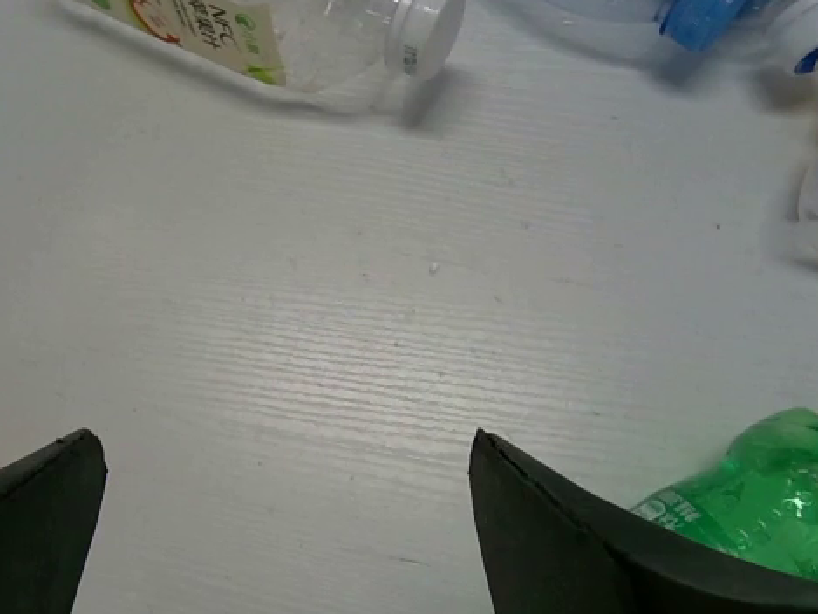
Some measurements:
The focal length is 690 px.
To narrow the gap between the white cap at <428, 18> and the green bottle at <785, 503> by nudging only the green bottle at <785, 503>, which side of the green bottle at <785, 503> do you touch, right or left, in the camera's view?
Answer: right
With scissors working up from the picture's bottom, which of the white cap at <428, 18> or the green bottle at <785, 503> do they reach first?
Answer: the green bottle
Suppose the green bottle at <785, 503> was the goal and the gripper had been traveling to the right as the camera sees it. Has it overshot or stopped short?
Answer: stopped short
